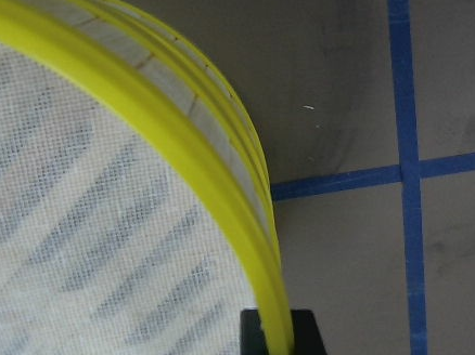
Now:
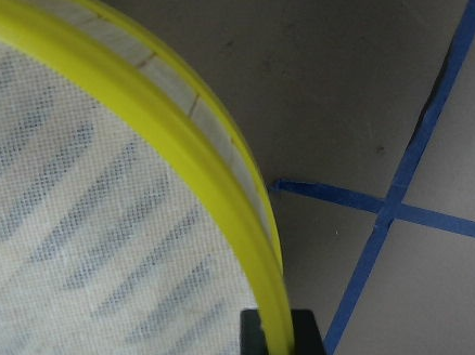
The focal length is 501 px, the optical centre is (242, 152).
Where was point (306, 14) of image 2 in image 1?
out of view
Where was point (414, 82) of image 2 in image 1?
out of view
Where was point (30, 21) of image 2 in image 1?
moved
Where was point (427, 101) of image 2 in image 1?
out of view
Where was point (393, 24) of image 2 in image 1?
out of view
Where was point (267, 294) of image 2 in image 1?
moved
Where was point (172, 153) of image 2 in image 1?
moved
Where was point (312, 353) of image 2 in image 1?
on the gripper
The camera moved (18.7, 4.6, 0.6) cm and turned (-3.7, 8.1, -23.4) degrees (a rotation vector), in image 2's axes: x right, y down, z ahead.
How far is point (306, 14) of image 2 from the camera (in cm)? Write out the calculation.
In image 1: out of view, so can't triangulate
Depth ~ 24.8 cm
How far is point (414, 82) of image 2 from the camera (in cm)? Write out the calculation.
In image 1: out of view, so can't triangulate
Depth ~ 26.1 cm
